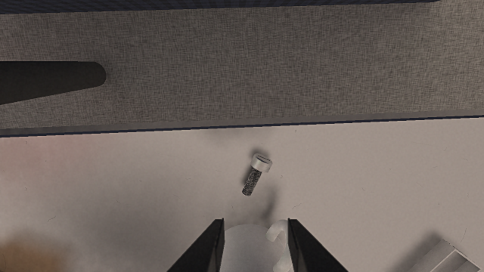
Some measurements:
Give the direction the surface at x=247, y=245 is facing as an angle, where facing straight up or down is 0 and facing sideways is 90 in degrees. 87
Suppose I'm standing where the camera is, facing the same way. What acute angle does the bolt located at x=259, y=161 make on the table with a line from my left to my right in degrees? 66
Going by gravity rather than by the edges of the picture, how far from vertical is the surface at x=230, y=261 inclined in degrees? 1
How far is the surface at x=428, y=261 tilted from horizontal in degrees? 90
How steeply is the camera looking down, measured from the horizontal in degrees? 73
